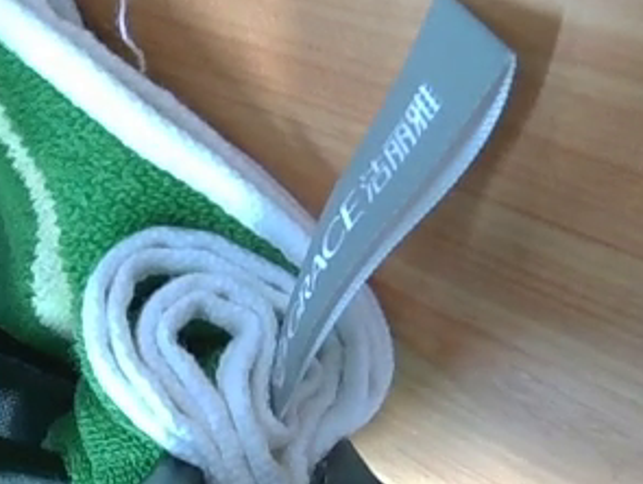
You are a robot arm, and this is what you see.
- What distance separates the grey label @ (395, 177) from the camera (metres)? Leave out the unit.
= 0.096
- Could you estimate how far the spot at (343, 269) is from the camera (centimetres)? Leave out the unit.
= 10.7
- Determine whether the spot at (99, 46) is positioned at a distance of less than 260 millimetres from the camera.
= Yes
